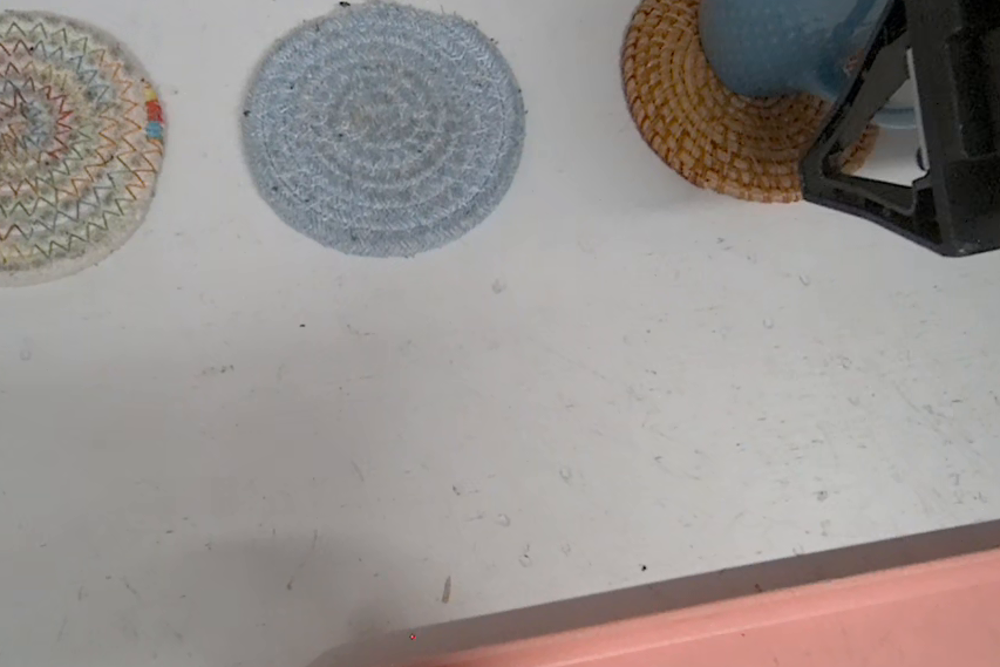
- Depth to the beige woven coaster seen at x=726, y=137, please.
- Somewhere near 31.2 centimetres.
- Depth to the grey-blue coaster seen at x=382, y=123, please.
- Somewhere near 30.1 centimetres.
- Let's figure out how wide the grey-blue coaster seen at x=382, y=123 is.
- My estimate is 10.6 centimetres.
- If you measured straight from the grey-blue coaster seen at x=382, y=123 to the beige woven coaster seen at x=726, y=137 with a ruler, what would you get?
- approx 13.6 centimetres
